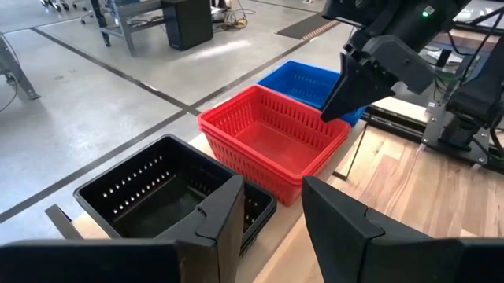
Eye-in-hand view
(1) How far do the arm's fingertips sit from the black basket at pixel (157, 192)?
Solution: Something like 232 millimetres.
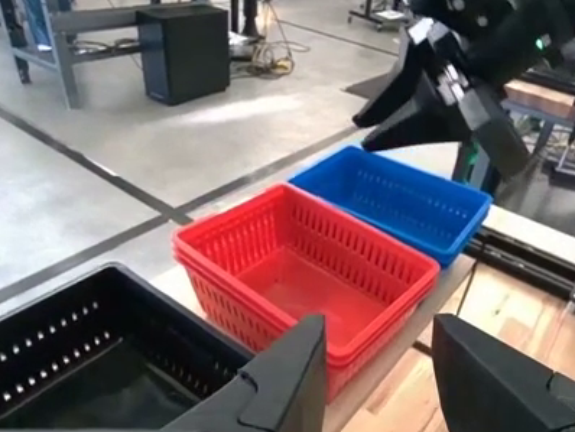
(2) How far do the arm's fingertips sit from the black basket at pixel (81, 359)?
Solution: Something like 262 millimetres.
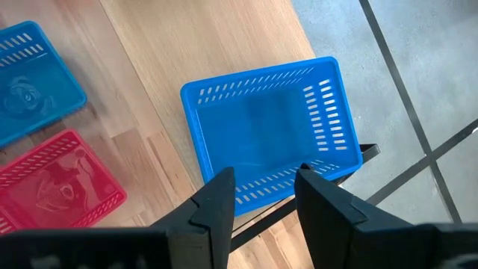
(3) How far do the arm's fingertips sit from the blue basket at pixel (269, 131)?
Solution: Something like 163 millimetres.
